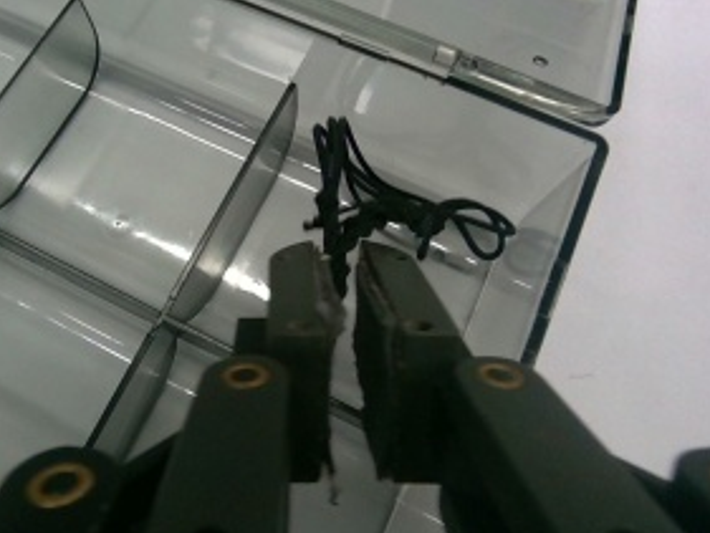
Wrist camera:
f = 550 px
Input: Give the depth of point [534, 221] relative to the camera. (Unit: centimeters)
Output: 14.1 cm
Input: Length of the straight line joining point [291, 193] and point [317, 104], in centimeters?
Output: 2.7 cm
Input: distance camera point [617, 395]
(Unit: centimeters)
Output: 13.4 cm
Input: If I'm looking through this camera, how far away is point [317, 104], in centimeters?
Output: 14.7 cm
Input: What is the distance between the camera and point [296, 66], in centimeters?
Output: 15.0 cm
